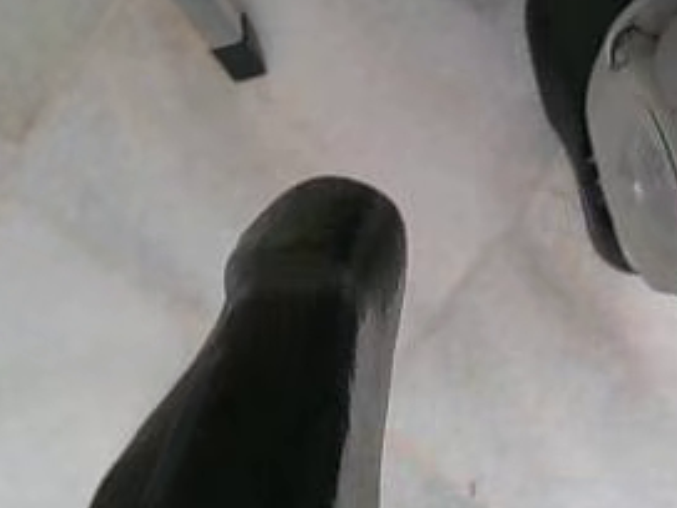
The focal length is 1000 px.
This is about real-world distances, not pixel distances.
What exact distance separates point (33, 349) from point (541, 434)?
320 mm

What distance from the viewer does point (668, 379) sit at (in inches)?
23.90

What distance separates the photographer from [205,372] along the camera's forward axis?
0.240 feet

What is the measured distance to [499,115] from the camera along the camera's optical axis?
586 mm

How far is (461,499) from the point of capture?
0.65m

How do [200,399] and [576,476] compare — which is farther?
[576,476]

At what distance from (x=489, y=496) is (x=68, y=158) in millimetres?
332

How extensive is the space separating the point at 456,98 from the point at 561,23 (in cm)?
7.7

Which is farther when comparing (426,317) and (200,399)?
(426,317)

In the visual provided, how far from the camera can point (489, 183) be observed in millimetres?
596

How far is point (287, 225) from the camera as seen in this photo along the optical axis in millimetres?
92

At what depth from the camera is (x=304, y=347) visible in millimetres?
73

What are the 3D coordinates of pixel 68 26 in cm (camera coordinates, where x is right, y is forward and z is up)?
(-15.6, 60.8, 13.4)

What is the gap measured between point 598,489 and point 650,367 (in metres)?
0.09

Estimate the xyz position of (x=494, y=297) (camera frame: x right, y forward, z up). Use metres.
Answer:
(0.095, 0.613, -0.026)

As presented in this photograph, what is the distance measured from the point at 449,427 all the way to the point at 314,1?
27.2cm

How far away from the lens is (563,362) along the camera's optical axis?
61.5cm

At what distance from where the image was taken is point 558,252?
60.0 cm

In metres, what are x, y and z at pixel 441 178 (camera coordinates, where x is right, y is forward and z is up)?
(0.061, 0.600, 0.045)

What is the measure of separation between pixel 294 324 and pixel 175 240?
1.859ft

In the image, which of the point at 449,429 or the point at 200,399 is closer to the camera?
the point at 200,399
